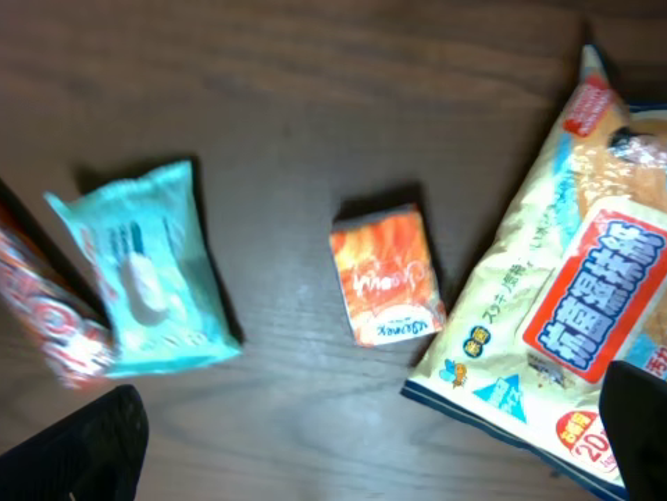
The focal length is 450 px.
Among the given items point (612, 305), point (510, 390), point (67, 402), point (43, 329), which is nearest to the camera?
point (612, 305)

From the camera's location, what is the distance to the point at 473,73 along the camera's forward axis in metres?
0.240

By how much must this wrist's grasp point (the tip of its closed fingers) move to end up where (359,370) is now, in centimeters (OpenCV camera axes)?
(1.3, 4.7, 20.9)

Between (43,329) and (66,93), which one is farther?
(43,329)

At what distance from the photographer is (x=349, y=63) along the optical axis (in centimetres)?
24.6

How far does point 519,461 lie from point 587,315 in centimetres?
14.6

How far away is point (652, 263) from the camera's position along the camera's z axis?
0.696 ft

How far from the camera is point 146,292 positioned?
0.266 metres

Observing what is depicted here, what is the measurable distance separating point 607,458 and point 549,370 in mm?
54

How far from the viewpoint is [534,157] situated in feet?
0.822

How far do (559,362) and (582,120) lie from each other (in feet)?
0.404

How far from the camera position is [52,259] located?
0.982 ft

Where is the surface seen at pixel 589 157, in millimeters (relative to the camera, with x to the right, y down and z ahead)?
(123, -44, 207)

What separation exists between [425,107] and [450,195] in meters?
0.052

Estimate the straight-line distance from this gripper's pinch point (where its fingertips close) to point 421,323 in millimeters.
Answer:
167

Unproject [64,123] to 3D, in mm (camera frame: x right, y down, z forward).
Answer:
(-157, -75, 272)

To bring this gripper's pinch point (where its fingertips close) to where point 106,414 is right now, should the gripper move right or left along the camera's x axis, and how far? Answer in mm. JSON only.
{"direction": "left", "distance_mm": 47}

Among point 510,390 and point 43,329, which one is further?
point 43,329

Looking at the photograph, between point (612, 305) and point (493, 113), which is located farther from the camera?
point (493, 113)

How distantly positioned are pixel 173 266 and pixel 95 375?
10.5cm

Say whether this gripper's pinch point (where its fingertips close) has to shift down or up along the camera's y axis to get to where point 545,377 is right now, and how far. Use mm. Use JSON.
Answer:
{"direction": "down", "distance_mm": 33}

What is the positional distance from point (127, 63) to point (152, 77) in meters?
0.015

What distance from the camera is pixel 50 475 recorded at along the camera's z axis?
0.070 meters

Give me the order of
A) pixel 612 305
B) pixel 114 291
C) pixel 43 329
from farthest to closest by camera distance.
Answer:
pixel 43 329 → pixel 114 291 → pixel 612 305

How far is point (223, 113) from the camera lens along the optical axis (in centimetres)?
26.1

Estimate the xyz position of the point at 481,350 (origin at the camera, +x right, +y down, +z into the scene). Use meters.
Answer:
(0.085, 0.057, 0.253)

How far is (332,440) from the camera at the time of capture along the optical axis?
0.323 metres
